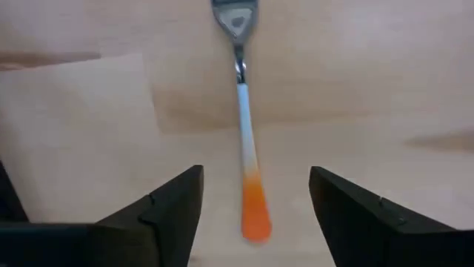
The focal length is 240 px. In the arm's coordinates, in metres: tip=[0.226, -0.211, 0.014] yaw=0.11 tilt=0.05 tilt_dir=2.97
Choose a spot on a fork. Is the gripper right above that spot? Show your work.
Fork: at (244, 127)
Going straight down, the gripper lands at: (258, 148)
Error right in the image ≈ -0.009 m
Error up in the image ≈ 0.013 m
Image right, in the arm's axes = (cos(yaw), sin(yaw)) = (cos(0.11), sin(0.11)) = (0.994, 0.110)
Image up, in the arm's axes = (-sin(yaw), cos(yaw)) = (-0.110, 0.994)
Move = error right × image right + error up × image up = -0.009 × (0.994, 0.110) + 0.013 × (-0.110, 0.994) = (-0.010, 0.012) m
Goal = tip + move = (0.226, -0.211) + (-0.010, 0.012) = (0.216, -0.199) m
Distance to move = √((-0.010)² + 0.012²) = 0.016 m
Lined up (within 0.02 m)? 0.016 < 0.02, so yes
